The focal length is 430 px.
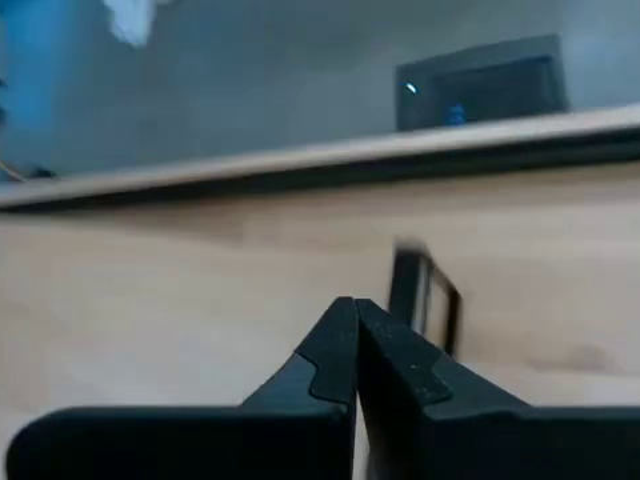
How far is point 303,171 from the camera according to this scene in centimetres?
38.6

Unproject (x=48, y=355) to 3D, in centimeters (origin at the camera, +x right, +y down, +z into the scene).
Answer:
(-29.3, 12.4, 45.8)

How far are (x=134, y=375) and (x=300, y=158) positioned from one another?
0.26 m

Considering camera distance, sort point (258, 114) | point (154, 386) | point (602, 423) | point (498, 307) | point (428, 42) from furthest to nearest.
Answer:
point (258, 114)
point (428, 42)
point (154, 386)
point (498, 307)
point (602, 423)

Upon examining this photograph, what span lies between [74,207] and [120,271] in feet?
0.36

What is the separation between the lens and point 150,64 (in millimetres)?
1698

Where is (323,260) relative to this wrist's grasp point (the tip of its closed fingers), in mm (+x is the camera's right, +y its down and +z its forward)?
(-7, -1, 262)

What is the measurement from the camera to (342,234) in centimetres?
37.1

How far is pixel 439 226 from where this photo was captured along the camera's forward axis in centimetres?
34.3

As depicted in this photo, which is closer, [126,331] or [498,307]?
[498,307]

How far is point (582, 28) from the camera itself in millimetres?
1129

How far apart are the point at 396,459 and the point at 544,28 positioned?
1.38 metres

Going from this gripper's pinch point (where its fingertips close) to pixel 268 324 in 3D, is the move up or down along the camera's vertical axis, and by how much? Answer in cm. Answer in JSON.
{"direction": "down", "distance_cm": 5.5}

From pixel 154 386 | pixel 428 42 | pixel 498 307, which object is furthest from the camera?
pixel 428 42

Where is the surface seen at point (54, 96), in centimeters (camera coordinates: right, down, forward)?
(-116.8, -62.9, 187.3)

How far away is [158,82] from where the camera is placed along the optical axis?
5.437ft

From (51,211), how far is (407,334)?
0.54 m

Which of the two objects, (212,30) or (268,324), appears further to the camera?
(212,30)

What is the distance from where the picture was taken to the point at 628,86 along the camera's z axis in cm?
105.5

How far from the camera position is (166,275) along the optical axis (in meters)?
0.43

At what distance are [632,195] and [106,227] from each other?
48.4 cm

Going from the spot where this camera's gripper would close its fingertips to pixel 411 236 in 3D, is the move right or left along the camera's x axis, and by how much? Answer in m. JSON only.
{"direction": "right", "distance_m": 0.064}

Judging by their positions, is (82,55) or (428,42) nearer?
(428,42)

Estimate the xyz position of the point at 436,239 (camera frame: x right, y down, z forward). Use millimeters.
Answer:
(92, 0, 342)

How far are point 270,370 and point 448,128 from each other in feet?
1.54

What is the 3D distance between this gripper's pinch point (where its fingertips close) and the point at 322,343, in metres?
0.03

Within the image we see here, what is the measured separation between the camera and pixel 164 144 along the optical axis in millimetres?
1574
